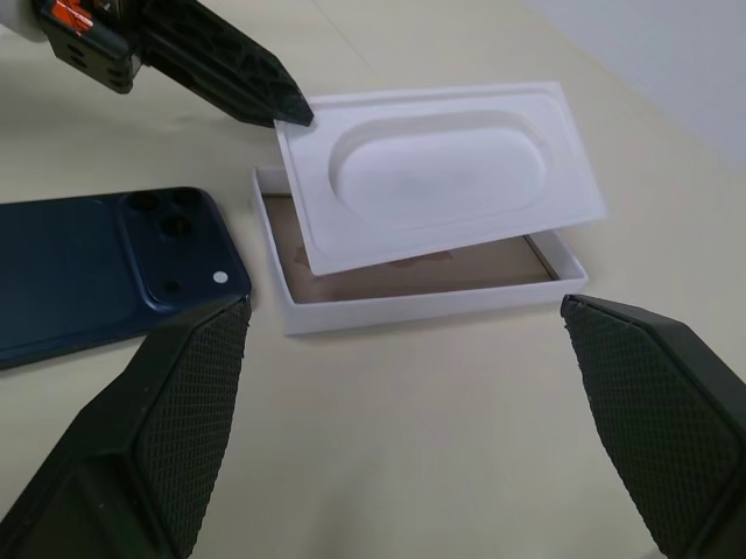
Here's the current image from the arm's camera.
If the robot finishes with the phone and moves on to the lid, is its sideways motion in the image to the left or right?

right

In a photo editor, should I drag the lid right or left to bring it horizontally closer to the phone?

left

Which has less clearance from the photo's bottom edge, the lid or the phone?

the phone

